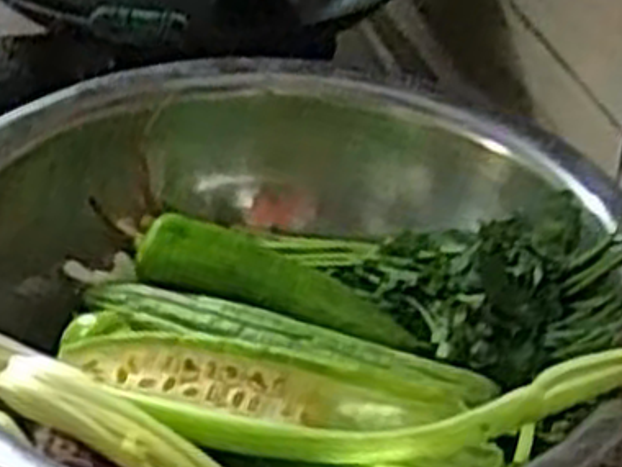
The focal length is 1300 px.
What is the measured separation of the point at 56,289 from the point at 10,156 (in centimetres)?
9.2

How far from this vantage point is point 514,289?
2.611ft

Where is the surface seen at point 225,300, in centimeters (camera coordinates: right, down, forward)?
(-5.3, 4.2, 80.3)

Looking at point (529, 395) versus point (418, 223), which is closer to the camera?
point (529, 395)

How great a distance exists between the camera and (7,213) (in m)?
0.856

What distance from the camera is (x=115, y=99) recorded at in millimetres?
851

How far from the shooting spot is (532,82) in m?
1.343

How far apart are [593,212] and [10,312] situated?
0.385 meters

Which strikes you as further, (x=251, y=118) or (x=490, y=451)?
(x=251, y=118)

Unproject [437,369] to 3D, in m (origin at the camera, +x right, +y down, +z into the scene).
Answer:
(0.073, 0.078, 0.747)

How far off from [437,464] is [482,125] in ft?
0.937

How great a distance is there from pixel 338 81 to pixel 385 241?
118mm

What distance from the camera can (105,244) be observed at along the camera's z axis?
0.854 m

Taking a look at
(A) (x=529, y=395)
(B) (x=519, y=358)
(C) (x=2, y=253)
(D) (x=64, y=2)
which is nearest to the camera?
(A) (x=529, y=395)

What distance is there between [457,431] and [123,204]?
0.964 ft

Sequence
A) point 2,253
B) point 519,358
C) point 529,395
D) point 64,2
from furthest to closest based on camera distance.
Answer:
point 64,2 → point 2,253 → point 519,358 → point 529,395

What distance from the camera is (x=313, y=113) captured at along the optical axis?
90.1 cm

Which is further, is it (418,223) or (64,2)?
(64,2)

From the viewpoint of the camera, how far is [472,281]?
81.3 cm

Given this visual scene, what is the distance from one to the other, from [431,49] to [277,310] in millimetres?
620

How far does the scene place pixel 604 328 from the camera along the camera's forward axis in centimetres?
73.6

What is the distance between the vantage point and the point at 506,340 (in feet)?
2.571

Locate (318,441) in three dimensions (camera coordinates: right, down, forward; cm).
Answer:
(0.4, 11.0, 68.5)
